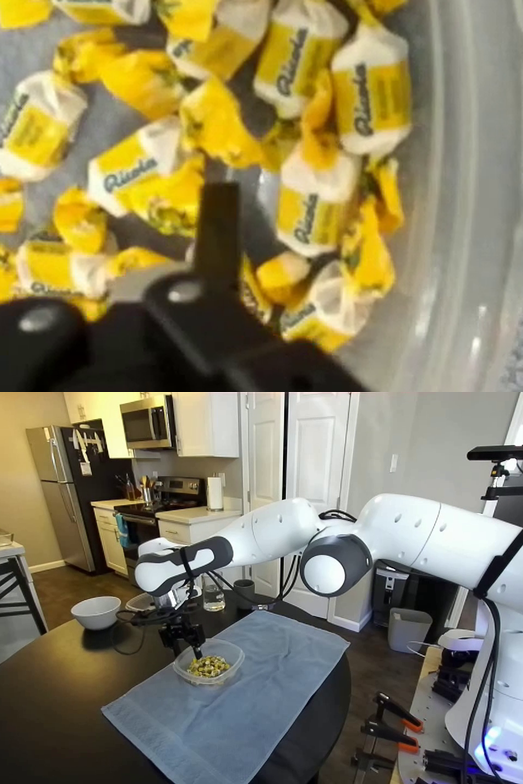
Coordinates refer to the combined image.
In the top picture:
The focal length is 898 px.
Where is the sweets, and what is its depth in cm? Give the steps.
Position in the image: (299, 57)
Opposite edges: (267, 35), (326, 69)
Size in pixels = sqrt((326 - 267)^2 + (69 - 35)^2) = 68 px
Real size ≈ 1.4 cm
Distance = focal length * real size / size in pixels = 898 * 1.4 / 68 = 18.5 cm
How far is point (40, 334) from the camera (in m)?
0.110
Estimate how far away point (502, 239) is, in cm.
19.5
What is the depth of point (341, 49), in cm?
17.6
